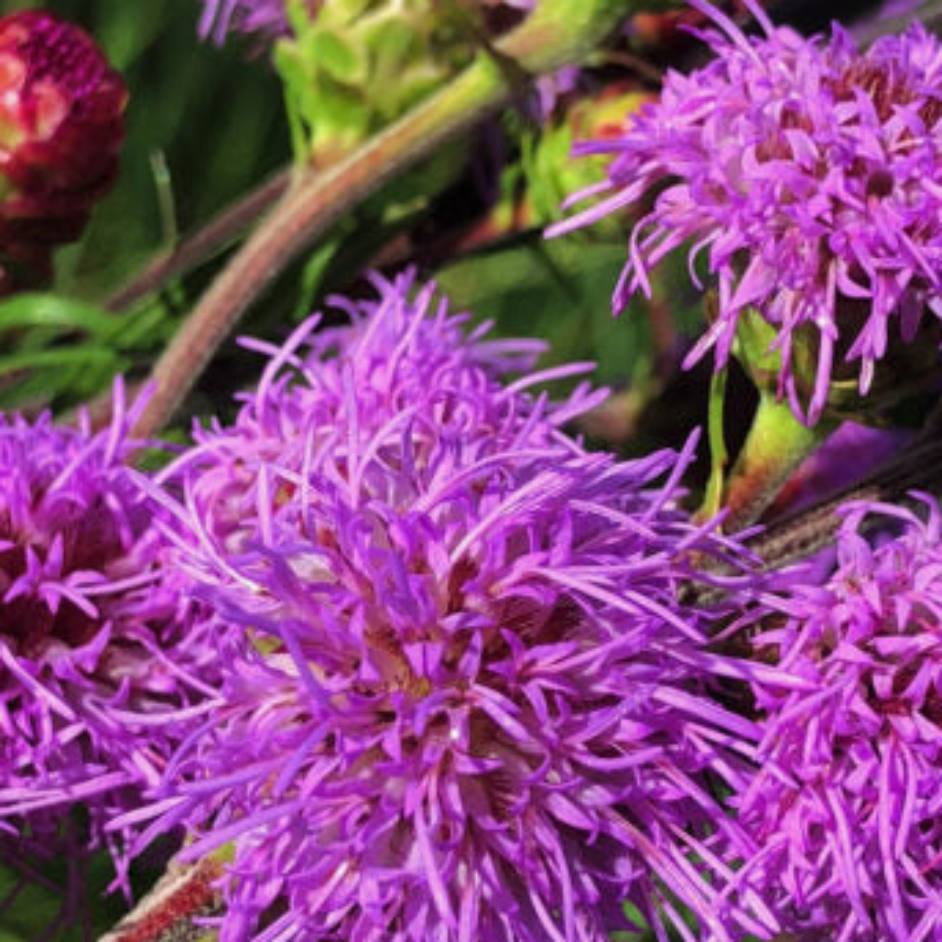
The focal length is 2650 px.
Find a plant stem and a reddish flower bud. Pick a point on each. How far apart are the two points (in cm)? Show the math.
Plant stem: at (352, 193), depth ≈ 18.2 cm
Reddish flower bud: at (15, 141), depth ≈ 17.7 cm
Gap across the image ≈ 2.3 cm
Depth gap = 18.2 − 17.7 = 0.5 cm
Distance = √(gap across the image² + depth gap²) = √(2.3² + 0.5²) = 2.4 cm
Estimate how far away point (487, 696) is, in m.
0.13
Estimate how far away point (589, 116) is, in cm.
17.9
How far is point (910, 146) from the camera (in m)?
0.14
